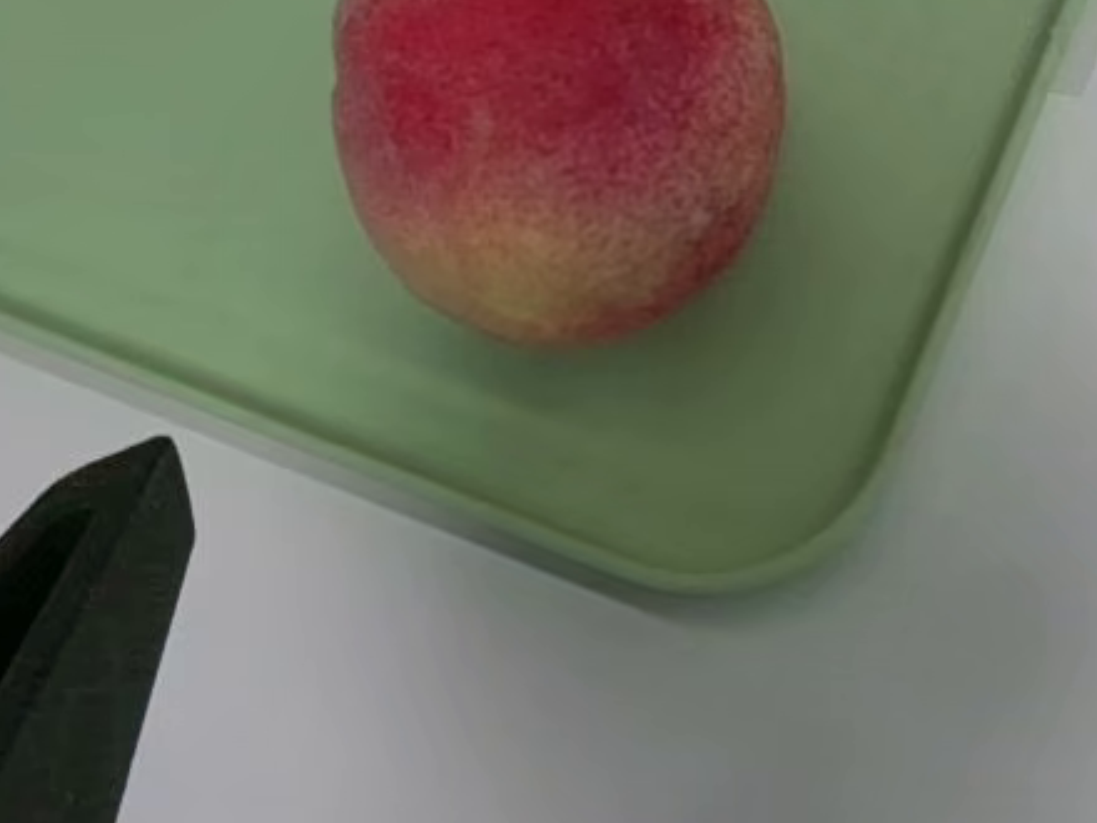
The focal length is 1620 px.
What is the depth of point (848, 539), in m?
0.277
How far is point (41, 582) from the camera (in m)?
0.101
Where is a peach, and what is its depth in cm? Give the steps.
Position in the image: (557, 96)
Opposite edges: (335, 101), (786, 101)
Span in the image = 786 − 335 = 451 px
Real span ≈ 6.9 cm
Depth = focal length × real span / span in the image = 1620 × 6.9 / 451 = 24.8 cm
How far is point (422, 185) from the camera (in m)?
0.237
